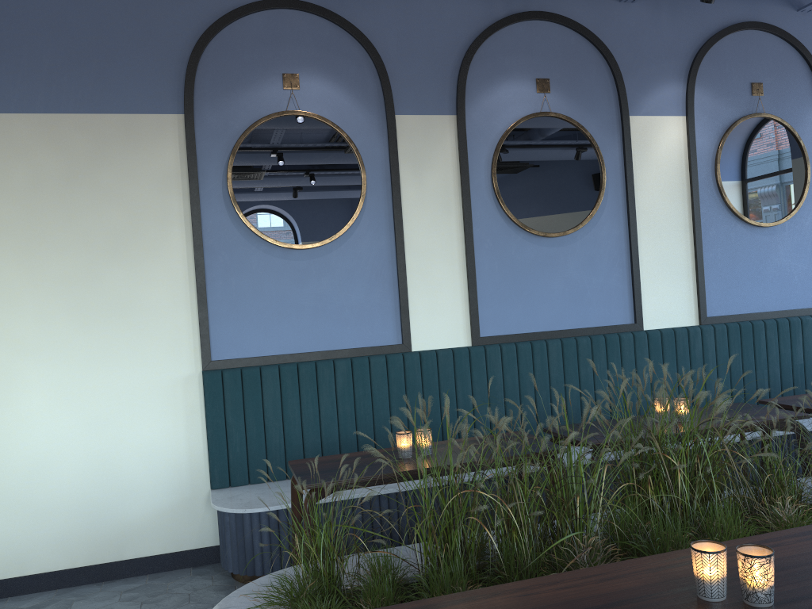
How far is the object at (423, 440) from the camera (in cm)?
333.4
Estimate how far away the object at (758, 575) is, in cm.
160.7
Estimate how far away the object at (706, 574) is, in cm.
165.1
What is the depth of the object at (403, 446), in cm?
330.2
